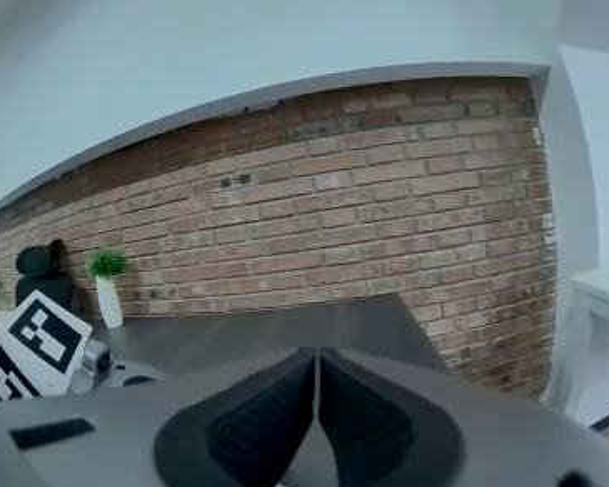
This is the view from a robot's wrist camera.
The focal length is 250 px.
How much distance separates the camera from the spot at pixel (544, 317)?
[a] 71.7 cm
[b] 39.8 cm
[a] 71.7 cm

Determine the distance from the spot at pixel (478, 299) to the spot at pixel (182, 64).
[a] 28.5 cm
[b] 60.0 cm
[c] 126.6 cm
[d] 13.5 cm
[c] 126.6 cm

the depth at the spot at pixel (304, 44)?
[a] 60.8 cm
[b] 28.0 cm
[a] 60.8 cm

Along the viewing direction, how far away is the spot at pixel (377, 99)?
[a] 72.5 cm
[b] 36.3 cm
[a] 72.5 cm

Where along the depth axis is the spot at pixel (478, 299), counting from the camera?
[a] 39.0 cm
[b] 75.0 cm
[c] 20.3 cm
[b] 75.0 cm

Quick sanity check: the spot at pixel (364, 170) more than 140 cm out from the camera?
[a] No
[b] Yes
[a] No

